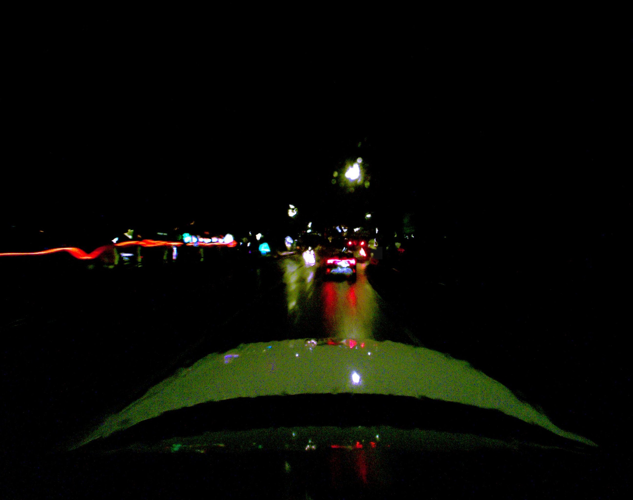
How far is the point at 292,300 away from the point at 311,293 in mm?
1209

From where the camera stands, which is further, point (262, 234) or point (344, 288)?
point (262, 234)

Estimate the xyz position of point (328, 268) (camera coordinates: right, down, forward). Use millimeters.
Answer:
(391, 1051, 12577)

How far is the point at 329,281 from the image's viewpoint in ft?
41.1

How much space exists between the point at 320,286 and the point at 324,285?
1.13 ft

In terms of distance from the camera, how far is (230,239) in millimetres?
47615

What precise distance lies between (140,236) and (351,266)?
1396cm

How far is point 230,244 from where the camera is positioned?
46.7m

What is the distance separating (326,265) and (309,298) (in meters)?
5.11

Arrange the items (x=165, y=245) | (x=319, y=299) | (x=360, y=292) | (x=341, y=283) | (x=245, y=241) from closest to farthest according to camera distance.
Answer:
(x=319, y=299) → (x=360, y=292) → (x=341, y=283) → (x=245, y=241) → (x=165, y=245)

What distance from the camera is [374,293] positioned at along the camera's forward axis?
8.91 m

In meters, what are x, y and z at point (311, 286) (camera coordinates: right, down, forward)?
(-0.39, 1.61, 10.16)

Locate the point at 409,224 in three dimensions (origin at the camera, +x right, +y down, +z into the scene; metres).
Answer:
(3.55, -0.94, 9.48)

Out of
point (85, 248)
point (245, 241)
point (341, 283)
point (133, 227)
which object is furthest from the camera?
point (85, 248)

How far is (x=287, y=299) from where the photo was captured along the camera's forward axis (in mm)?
7540

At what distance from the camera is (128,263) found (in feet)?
50.3

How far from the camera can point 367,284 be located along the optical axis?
1087 centimetres

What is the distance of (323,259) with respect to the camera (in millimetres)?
12533

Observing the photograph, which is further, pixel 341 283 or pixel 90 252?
pixel 90 252

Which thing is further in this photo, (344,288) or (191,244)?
(191,244)

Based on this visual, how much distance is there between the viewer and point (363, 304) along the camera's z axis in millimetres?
6903

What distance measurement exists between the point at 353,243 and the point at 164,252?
37383 mm

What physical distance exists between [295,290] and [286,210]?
3612cm
